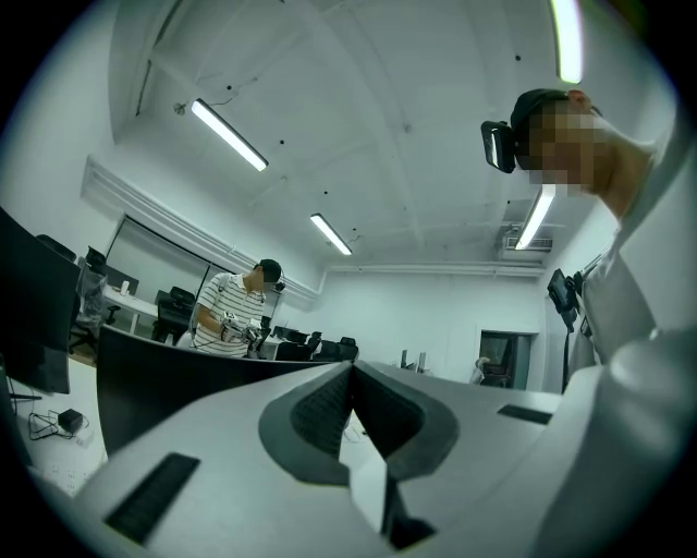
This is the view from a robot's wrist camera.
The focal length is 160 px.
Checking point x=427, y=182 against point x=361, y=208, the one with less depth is point x=427, y=182.
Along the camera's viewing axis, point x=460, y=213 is two hundred forty-eight centimetres out.
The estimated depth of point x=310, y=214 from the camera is three hundred thirty-one centimetres.
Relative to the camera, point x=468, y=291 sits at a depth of two hundred eighty-five centimetres.
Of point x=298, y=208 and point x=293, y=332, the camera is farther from point x=298, y=208.
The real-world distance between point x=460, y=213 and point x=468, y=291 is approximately one hundred fifty-two centimetres.
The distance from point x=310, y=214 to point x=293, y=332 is two hundred forty-six centimetres.
